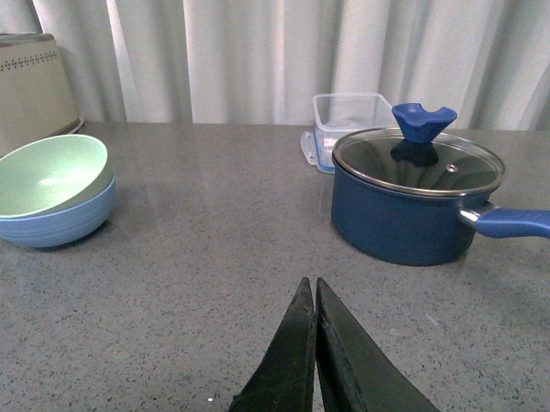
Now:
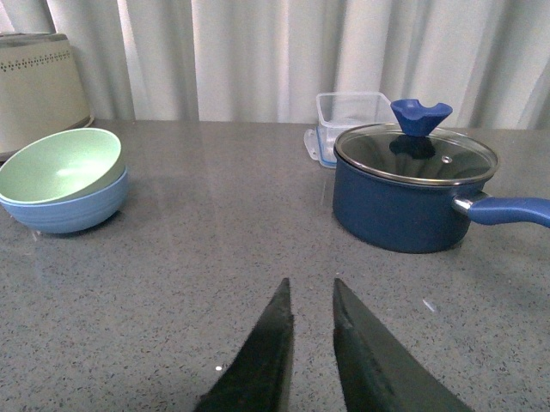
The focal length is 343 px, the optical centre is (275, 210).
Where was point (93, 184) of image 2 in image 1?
[77, 196]
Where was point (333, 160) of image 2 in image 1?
[331, 165]
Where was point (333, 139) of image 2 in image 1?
[330, 144]
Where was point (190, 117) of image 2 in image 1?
[183, 119]
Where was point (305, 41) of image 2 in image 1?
[301, 41]
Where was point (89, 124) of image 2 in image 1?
[78, 128]
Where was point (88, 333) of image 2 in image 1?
[70, 360]
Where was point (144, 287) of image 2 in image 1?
[132, 306]
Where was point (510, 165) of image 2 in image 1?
[512, 168]
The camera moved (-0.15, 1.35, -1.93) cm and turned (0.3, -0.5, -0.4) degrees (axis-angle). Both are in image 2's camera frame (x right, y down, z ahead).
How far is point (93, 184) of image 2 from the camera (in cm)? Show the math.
In image 1: (77, 196)
Lens distortion: small
With the camera's turn undone = (77, 196) rotated by (-0.3, 0.5, 0.4) degrees = (81, 196)
Disparity in x = 81 − 93 = -12 px
Pixels from centre = 81 − 275 = -194 px
Depth = (focal length × move right − pixels from centre × move ahead) ÷ disparity = (343 × (-0.15) − (-194) × (-1.93)) ÷ (-12) = (-51.45 − 374.42) ÷ (-12) = -425.87 ÷ (-12) = 35.5 cm
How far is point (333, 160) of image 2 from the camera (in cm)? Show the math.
In image 1: (331, 165)
Lens distortion: small
With the camera's turn undone = (331, 165) rotated by (-0.3, 0.5, 0.4) degrees = (334, 167)
Disparity in y = 167 − 160 = 7 px, too small to triangulate
Estimated depth ≈ 54.5 cm
